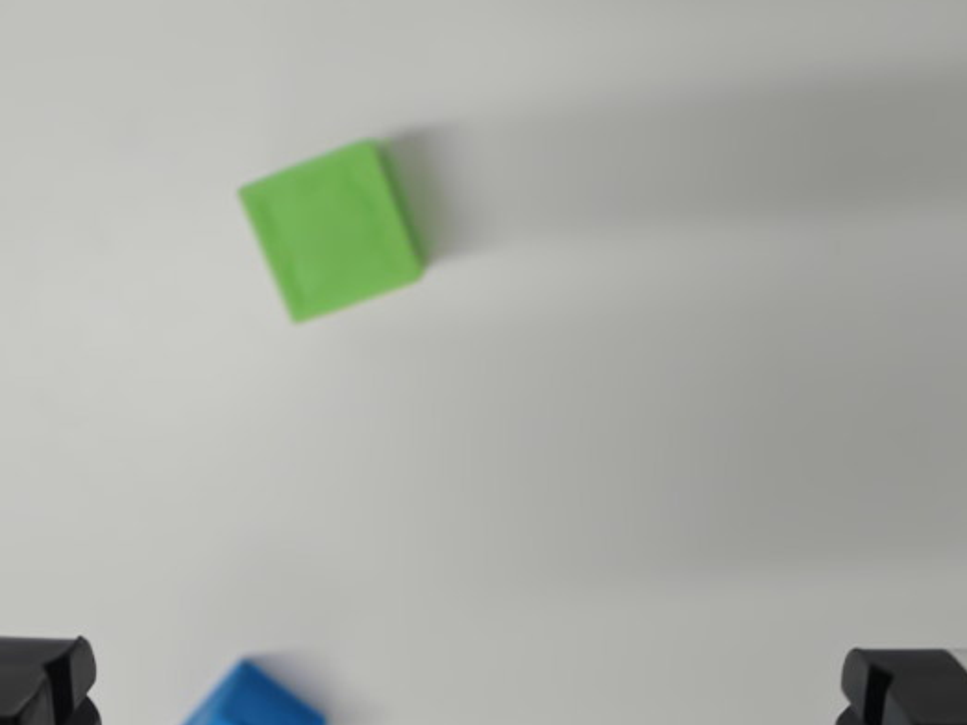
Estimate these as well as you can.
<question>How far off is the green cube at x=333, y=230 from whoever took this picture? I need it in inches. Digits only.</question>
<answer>14.1</answer>
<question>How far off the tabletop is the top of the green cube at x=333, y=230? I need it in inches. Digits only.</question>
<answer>2.0</answer>
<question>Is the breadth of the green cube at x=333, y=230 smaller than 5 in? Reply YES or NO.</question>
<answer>YES</answer>
